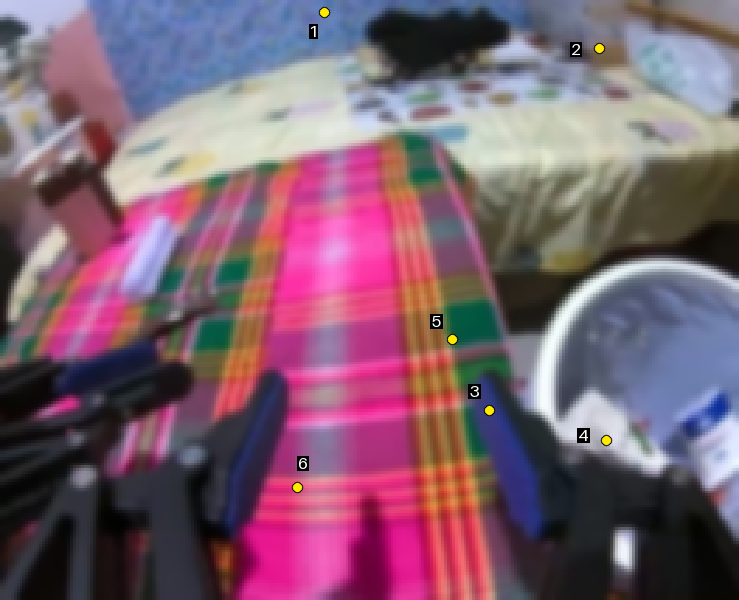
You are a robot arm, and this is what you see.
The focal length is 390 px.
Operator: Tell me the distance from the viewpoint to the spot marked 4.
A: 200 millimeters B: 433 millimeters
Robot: A
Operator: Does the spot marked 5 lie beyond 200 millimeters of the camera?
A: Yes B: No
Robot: A
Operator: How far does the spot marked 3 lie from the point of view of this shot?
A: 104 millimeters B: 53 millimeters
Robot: A
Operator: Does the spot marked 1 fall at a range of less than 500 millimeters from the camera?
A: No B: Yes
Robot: A
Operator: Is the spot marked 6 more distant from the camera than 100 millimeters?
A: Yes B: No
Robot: A
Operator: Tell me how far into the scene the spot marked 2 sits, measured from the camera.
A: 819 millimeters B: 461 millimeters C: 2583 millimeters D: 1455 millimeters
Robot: A
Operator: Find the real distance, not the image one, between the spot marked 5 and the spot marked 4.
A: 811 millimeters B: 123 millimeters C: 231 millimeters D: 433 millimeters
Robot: B
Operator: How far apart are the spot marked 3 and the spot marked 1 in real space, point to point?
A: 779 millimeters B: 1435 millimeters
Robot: B
